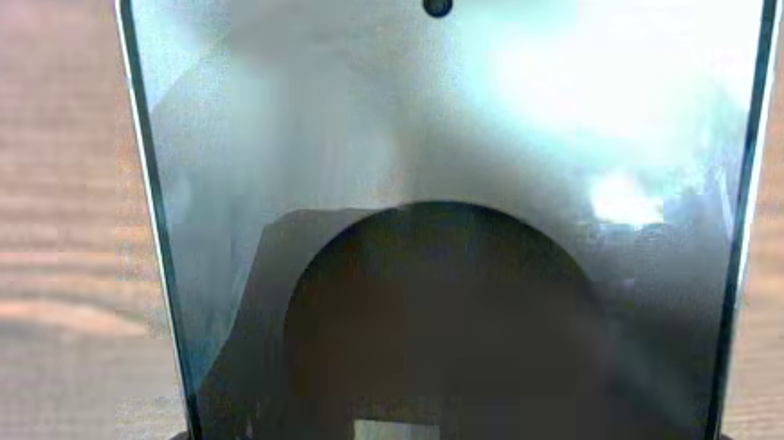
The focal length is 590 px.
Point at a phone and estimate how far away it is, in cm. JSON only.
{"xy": [451, 130], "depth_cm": 7.7}
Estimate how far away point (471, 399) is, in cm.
8.9
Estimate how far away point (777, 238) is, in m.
0.28
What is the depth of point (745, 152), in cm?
7.7
